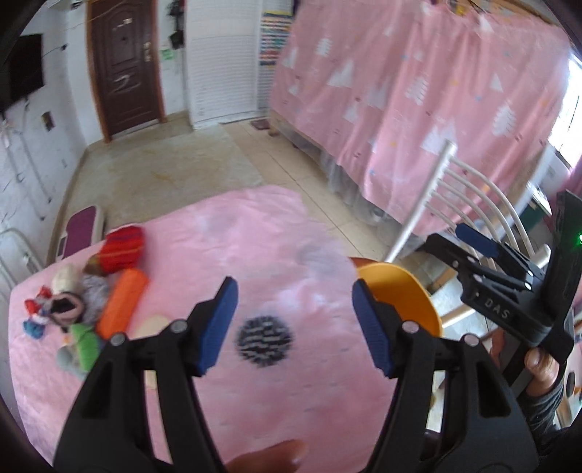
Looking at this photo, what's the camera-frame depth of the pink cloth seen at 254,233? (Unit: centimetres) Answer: Looks like 27.9 cm.
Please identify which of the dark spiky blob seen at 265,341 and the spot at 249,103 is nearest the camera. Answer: Pretty sure it's the dark spiky blob seen at 265,341.
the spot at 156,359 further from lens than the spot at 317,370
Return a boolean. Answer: false
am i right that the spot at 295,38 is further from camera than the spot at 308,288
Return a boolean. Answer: true
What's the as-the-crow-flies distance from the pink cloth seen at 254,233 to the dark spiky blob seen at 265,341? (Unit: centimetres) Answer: Around 13.7 cm, point to point.
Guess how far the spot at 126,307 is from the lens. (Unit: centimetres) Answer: Somewhere near 17.7 cm.
